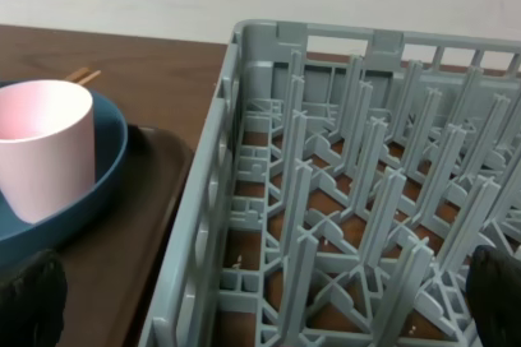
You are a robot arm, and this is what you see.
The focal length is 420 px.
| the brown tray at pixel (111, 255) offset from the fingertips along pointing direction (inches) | 5.8 |
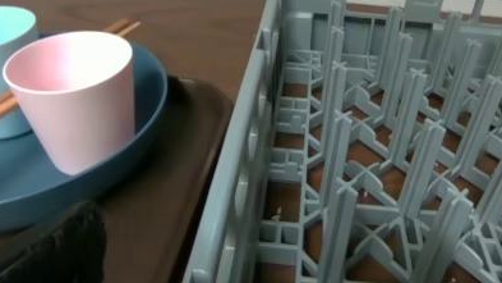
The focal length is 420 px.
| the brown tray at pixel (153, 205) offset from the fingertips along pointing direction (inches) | 5.9 |
